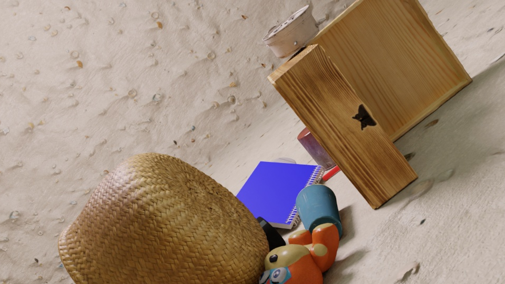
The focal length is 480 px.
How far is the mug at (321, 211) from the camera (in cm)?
85.5
